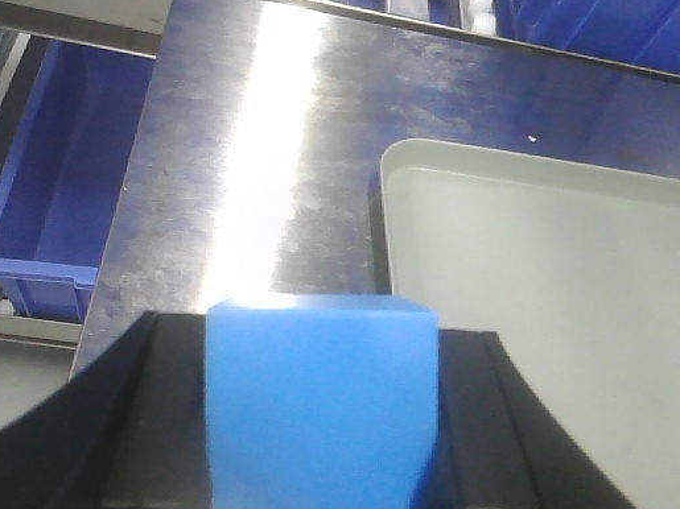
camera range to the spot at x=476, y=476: 3 in.
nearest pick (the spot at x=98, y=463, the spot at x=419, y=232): The spot at x=98, y=463.
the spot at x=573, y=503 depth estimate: 3 in.
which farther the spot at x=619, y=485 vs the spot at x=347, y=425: The spot at x=619, y=485.
